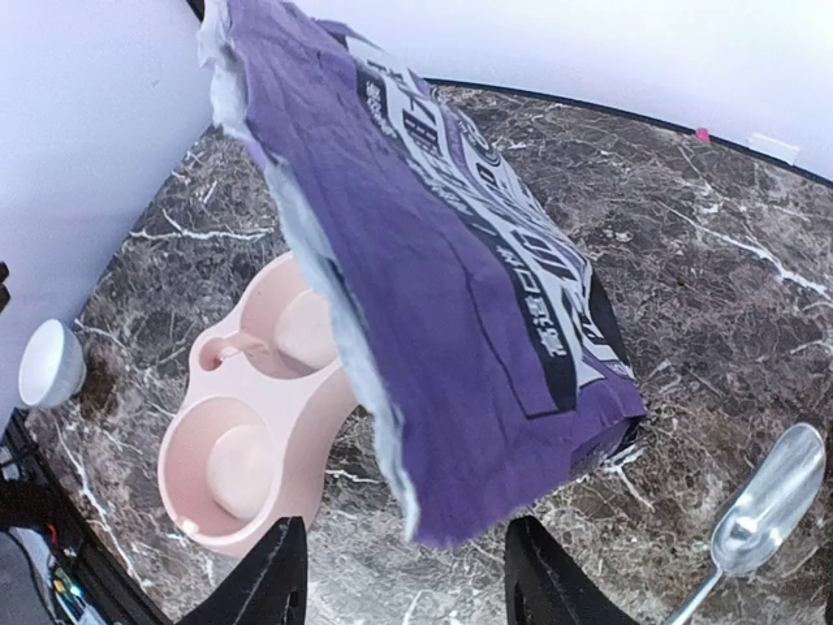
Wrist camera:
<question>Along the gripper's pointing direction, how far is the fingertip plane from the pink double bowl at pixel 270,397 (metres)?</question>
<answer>0.222</answer>
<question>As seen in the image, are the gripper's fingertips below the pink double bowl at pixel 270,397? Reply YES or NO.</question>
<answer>YES</answer>
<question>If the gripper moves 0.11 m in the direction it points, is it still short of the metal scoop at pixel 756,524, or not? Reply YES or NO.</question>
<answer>NO</answer>
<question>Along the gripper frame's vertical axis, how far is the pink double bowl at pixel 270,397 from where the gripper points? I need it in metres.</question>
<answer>down 0.124</answer>
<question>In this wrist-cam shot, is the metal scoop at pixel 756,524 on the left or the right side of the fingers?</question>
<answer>right</answer>
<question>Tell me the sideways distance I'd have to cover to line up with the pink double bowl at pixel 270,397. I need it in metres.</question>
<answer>left 0.111</answer>
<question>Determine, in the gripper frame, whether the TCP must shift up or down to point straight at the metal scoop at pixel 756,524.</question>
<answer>down</answer>
